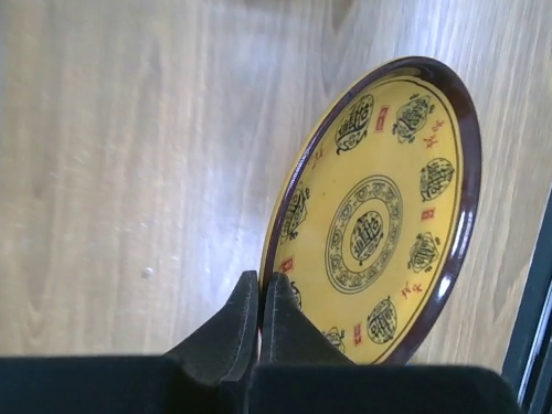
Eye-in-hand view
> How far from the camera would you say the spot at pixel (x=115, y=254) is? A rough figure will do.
~0.35 m.
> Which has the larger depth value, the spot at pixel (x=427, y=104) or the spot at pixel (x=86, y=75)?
The spot at pixel (x=86, y=75).
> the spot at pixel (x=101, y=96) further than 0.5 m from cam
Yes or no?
No.
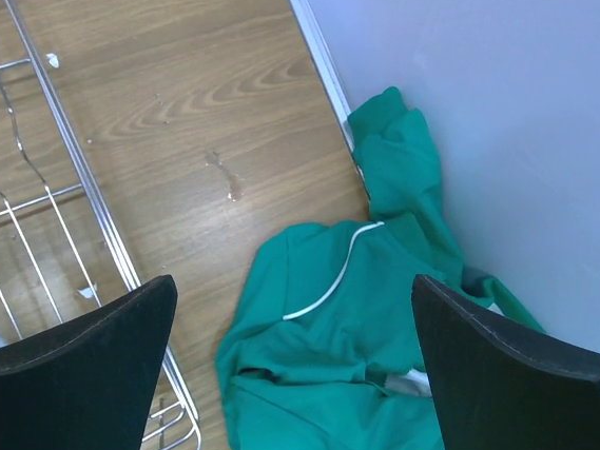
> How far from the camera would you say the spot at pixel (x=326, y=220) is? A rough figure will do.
~0.40 m.
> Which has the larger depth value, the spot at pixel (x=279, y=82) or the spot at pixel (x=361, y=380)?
The spot at pixel (x=279, y=82).
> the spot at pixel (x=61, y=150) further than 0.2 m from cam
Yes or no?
Yes.
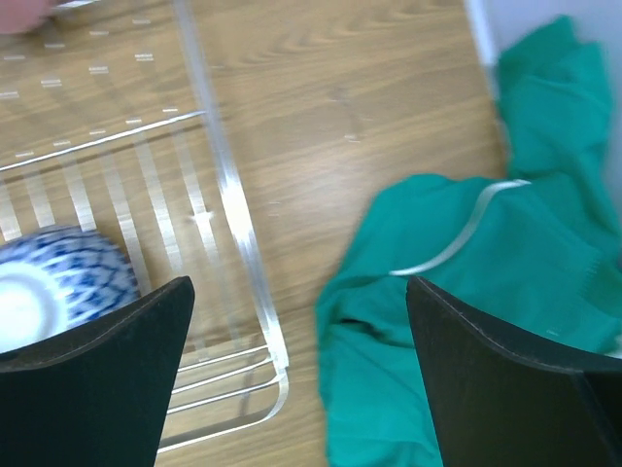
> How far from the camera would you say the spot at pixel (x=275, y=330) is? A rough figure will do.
~0.33 m.
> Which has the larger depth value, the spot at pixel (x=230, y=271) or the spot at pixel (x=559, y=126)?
The spot at pixel (x=230, y=271).
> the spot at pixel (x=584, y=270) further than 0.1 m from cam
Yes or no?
Yes.
